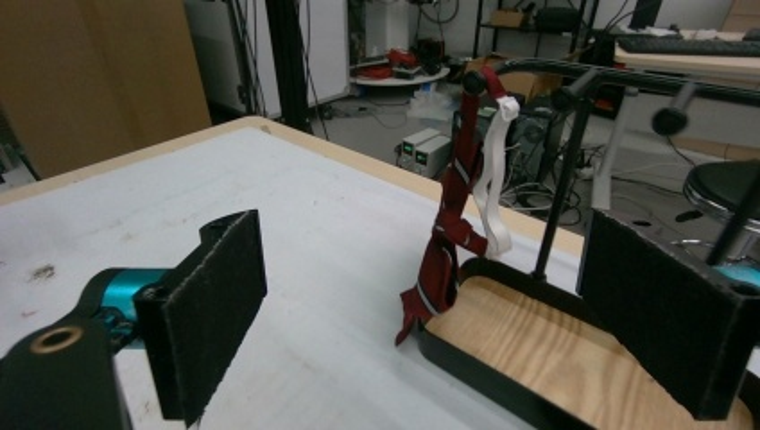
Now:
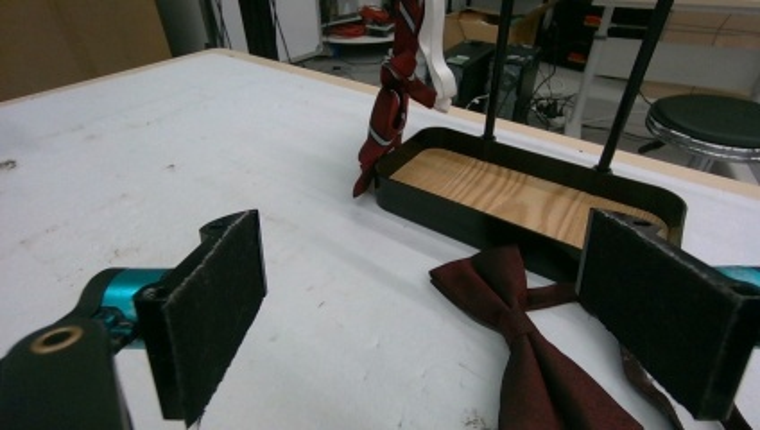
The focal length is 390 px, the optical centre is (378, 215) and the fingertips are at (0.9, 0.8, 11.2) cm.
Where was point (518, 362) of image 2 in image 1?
out of view
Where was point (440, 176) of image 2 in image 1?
[486, 319]
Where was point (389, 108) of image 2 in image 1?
[442, 270]
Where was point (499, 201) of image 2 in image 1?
[553, 360]
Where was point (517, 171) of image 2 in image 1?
[569, 315]
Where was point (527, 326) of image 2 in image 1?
out of view
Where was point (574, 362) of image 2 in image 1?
out of view
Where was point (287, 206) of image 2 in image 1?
[325, 349]
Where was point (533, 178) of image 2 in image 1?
[587, 326]
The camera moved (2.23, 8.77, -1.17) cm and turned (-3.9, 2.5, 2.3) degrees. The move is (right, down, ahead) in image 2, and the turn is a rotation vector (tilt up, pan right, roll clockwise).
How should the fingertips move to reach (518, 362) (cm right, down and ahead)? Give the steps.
In image 1: out of view, so can't triangulate
Depth by eye ≈ 17.6 cm
Right of the camera = (x - centre x) · depth / focal length = (518 - 378) · 17.6 / 390 = 6.3 cm
Down from the camera = (y - centre y) · depth / focal length = (362 - 215) · 17.6 / 390 = 6.6 cm
Offset = (right, down, depth) - fingertips = (6.3, 6.6, 17.6) - (0.9, 0.8, 11.2) = (5.4, 5.8, 6.4) cm
Between the fingers? no
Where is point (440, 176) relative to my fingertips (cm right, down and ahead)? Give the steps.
In image 1: (486, 319)
Lens distortion: small
Without the rotation = (486, 319) rotated by (3.9, -2.5, -2.3) degrees = (470, 286)
Disparity in y = 286 - 176 = 110 px
Pixels from centre = 286 - 215 = 71 px
Depth = (focal length · move down - pixels from centre · move ahead) / disparity = (390 · 8.77 - 71 · (-1.17)) / 110 = (3420.3 - (-83.07)) / 110 = 3503.37 / 110 = 31.8 cm
Right of the camera = (x - centre x) · depth / focal length = (440 - 378) · 31.8 / 390 = 5.1 cm
Down from the camera = (y - centre y) · depth / focal length = (176 - 215) · 31.8 / 390 = -3.2 cm
Offset = (right, down, depth) - fingertips = (5.1, -3.2, 31.8) - (0.9, 0.8, 11.2) = (4.2, -4.0, 20.6) cm
Between the fingers? no
